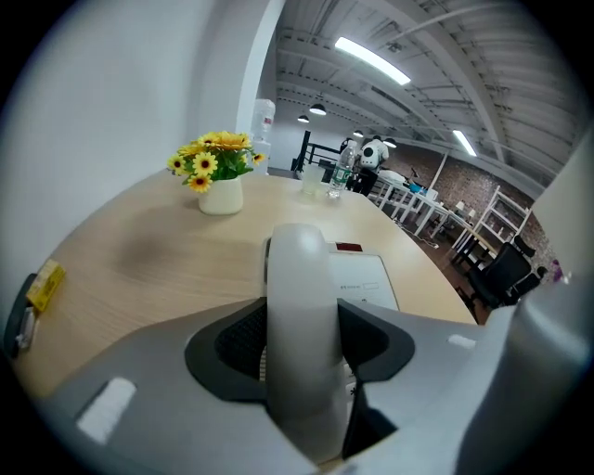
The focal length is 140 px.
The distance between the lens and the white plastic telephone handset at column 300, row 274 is 9.3 cm.
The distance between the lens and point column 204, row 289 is 15.1 cm.
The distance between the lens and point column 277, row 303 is 8.1 cm.
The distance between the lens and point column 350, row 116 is 392.9 cm.
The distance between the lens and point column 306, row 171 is 49.7 cm.
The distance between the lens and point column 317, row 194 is 54.9 cm.
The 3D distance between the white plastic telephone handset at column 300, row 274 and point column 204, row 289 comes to 14.1 cm.
